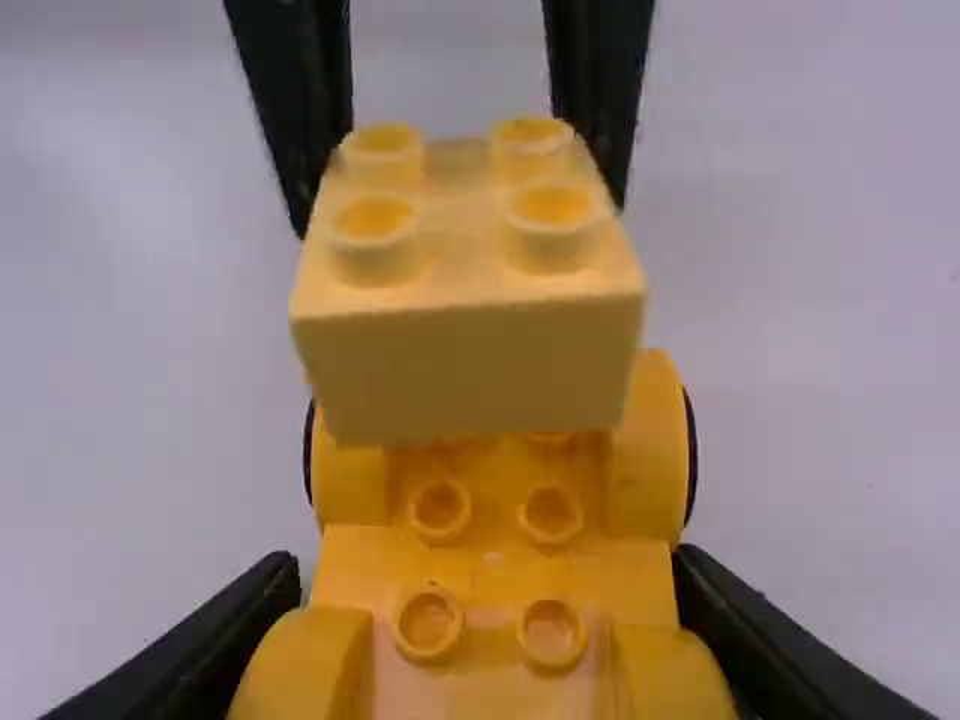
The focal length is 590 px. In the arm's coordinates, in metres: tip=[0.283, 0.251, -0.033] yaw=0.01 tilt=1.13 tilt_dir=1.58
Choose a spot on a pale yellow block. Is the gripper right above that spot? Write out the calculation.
Pale yellow block: pixel (468, 296)
Where the gripper would land: (486, 582)
Offset right in the picture ≈ -0.001 m
Offset up in the picture ≈ 0.006 m
Picture right, in the arm's axes = (cos(yaw), sin(yaw)) = (cos(0.01), sin(0.01)) = (1.000, 0.010)
Picture up, in the arm's axes = (-sin(yaw), cos(yaw)) = (-0.010, 1.000)
Move = offset right × picture right + offset up × picture up = -0.001 × (1.000, 0.010) + 0.006 × (-0.010, 1.000) = (-0.001, 0.006) m
New position = tip + move = (0.283, 0.251) + (-0.001, 0.006) = (0.282, 0.257) m
Length of the move = √((-0.001)² + 0.006²) = 0.006 m
Lined up (within 0.02 m)? 0.006 < 0.02, so yes
